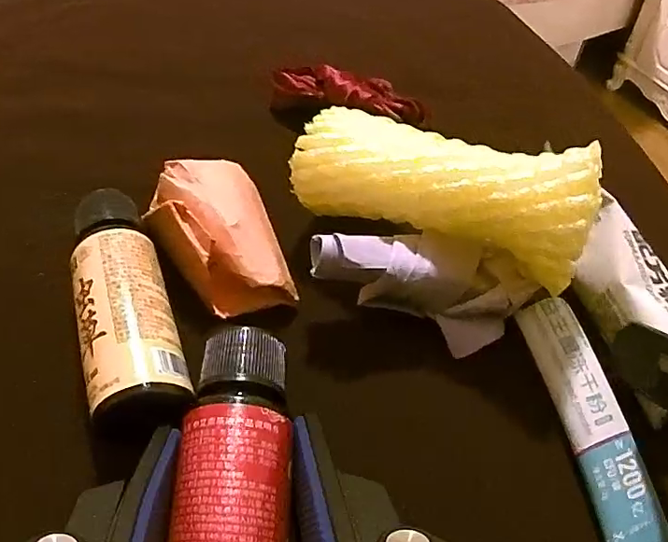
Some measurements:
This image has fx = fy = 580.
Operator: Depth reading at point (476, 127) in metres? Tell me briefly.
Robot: I'd estimate 0.239 m.
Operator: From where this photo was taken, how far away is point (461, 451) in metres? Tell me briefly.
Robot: Close to 0.136 m.
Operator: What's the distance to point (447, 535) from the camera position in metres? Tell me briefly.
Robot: Maybe 0.120 m.
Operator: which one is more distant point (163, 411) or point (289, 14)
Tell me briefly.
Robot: Farther: point (289, 14)
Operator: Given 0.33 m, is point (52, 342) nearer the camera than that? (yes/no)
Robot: Yes
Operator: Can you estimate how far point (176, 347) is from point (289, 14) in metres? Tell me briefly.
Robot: 0.230 m
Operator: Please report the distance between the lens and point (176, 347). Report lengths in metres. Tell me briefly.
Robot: 0.120 m or so.
